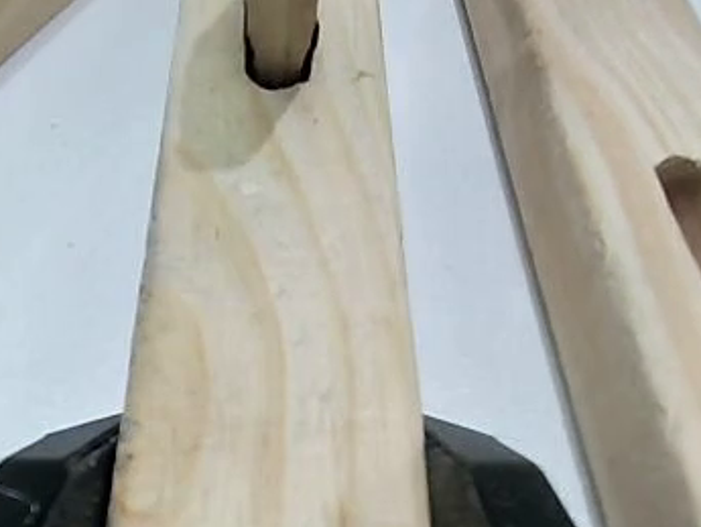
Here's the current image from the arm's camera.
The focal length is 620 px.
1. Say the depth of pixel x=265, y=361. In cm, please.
Somewhere near 8.1 centimeters.
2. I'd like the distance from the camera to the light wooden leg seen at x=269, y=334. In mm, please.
84 millimeters.
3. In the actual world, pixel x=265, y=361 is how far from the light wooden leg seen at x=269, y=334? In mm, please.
I get 4 millimeters.
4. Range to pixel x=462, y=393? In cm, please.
Pixel x=462, y=393 sits about 10.2 centimeters away.
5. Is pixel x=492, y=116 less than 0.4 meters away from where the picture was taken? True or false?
True
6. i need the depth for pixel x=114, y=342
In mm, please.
It's about 96 millimeters away.
